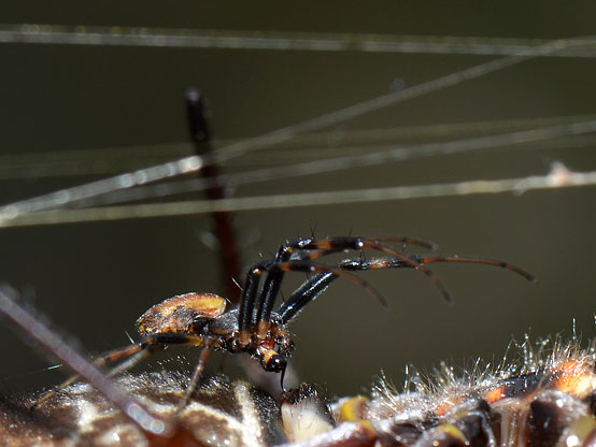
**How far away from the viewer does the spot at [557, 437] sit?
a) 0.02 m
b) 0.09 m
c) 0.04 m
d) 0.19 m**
c

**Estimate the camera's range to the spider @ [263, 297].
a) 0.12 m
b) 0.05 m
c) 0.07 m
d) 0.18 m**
b

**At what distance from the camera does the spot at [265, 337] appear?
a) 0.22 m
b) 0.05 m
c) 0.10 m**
b

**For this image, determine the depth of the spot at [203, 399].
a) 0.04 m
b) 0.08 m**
a

